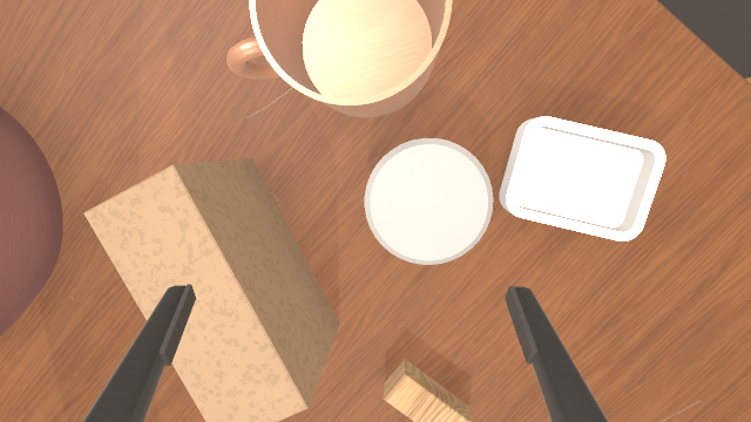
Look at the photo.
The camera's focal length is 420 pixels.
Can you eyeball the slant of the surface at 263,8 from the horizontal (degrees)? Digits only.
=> 90
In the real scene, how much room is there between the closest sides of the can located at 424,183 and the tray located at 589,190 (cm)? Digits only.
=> 1.0
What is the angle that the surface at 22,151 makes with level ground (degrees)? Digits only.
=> 71
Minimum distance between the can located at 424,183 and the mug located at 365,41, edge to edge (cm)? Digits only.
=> 2.3
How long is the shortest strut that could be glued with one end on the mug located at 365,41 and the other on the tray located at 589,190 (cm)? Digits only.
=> 7.2
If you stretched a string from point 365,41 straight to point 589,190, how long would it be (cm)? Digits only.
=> 18.8
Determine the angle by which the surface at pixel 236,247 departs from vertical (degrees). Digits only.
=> 0
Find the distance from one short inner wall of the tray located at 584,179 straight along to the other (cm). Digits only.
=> 8.1
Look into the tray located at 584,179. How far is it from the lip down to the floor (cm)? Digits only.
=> 1.4
